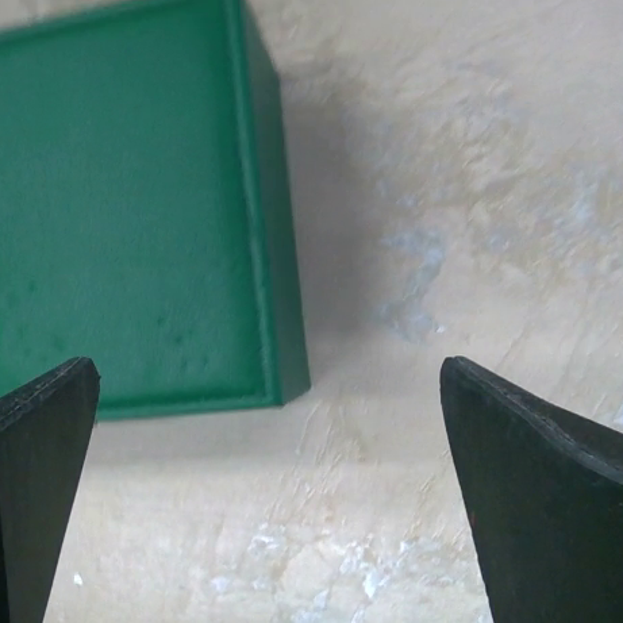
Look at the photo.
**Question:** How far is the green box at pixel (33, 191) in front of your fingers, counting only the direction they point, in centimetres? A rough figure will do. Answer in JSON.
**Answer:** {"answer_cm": 11}

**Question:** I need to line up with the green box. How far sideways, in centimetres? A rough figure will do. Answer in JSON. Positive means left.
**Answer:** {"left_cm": 10}

